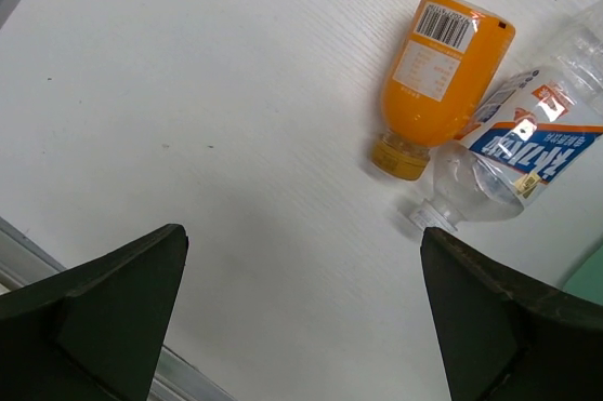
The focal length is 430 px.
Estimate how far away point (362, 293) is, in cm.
34.4
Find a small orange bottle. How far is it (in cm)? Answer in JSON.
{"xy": [448, 58], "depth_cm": 25.3}
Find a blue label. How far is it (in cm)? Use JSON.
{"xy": [545, 151], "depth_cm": 26.4}
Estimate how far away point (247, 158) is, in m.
0.33
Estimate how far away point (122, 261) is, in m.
0.10
